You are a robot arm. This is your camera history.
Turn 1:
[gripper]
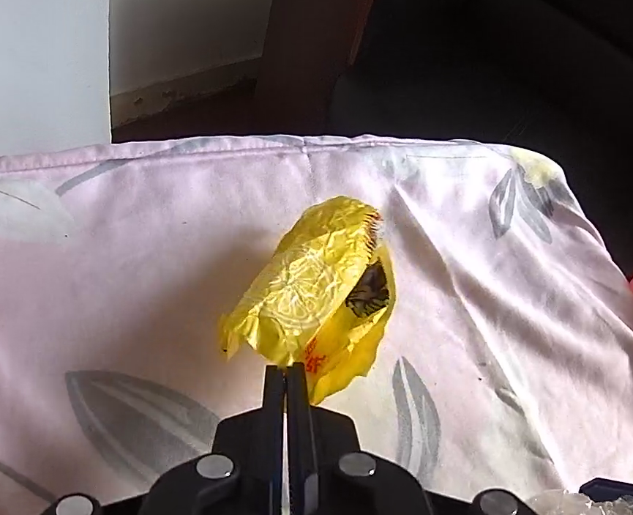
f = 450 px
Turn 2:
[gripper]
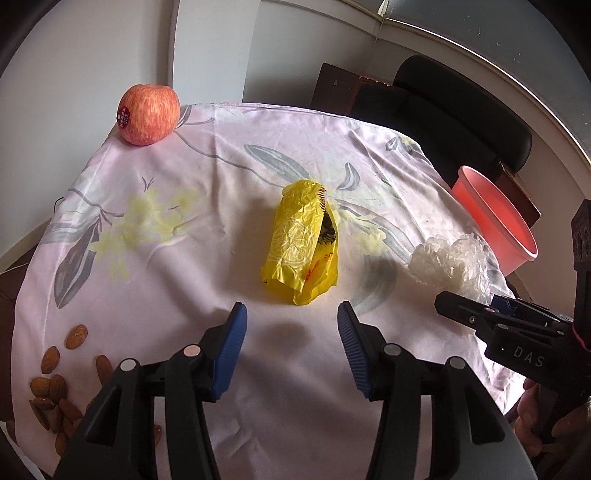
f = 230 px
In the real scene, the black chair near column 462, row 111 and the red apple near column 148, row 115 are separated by 48in, point to point.
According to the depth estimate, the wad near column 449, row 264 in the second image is 6in from the camera.
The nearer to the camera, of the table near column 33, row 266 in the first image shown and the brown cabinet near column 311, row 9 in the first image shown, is the table.
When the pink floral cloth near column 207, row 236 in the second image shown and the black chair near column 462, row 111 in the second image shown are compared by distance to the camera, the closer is the pink floral cloth.
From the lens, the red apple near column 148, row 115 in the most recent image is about 7in away.
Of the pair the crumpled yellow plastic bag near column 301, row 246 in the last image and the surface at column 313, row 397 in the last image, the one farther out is the crumpled yellow plastic bag near column 301, row 246 in the last image.
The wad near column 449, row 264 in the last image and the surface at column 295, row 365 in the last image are 5in apart.
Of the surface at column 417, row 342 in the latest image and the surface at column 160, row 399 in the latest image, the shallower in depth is the surface at column 160, row 399 in the latest image.
